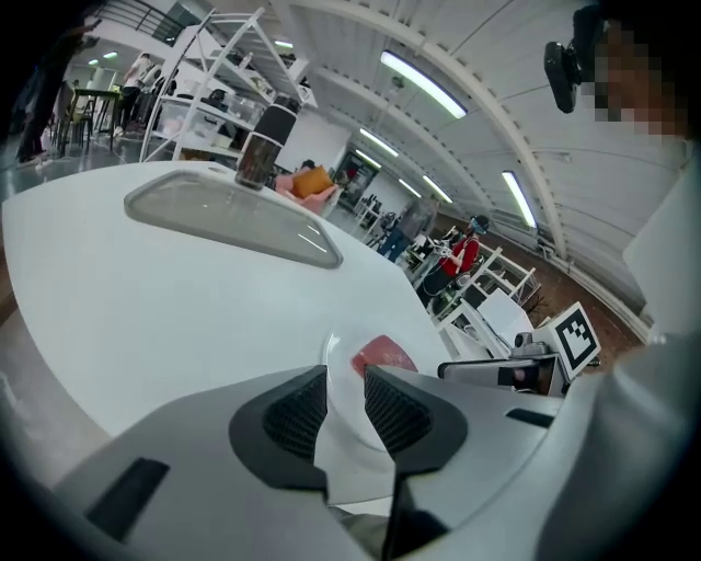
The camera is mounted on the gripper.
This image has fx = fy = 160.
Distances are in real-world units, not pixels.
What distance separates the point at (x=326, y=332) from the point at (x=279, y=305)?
0.057 m
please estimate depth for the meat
0.162 m
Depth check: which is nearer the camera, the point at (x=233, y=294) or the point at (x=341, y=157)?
the point at (x=233, y=294)
